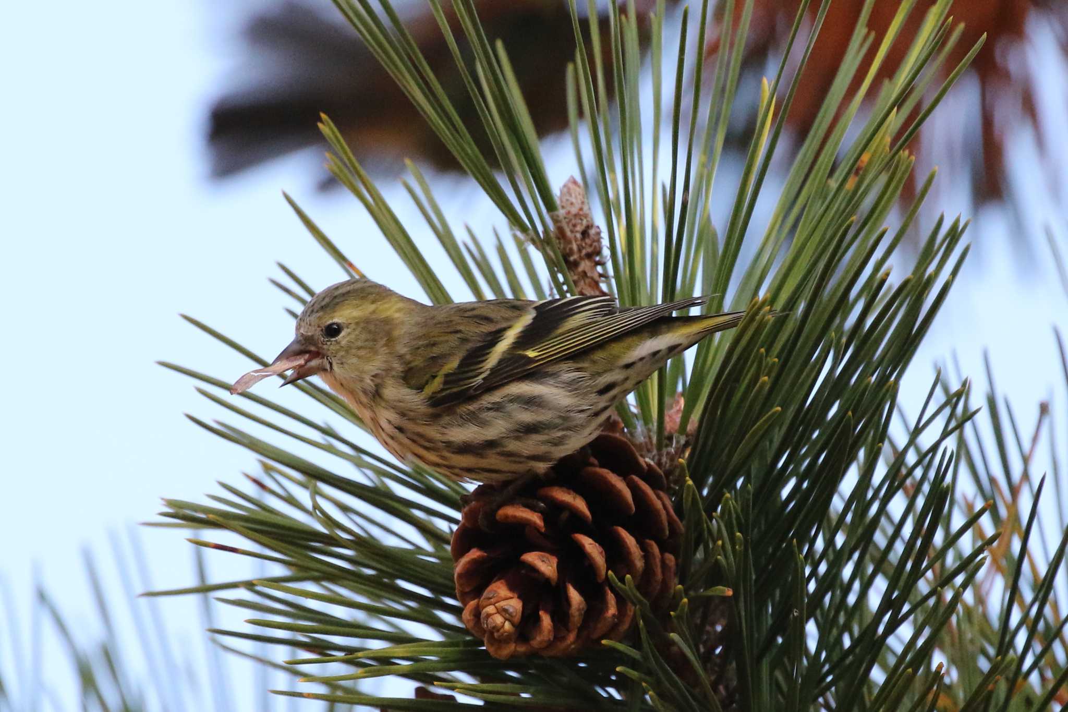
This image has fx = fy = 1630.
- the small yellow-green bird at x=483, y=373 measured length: 13.0 cm
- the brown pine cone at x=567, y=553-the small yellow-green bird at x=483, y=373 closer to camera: the brown pine cone
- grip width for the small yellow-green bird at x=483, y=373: 4.4 cm
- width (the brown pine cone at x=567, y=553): 5.0 cm
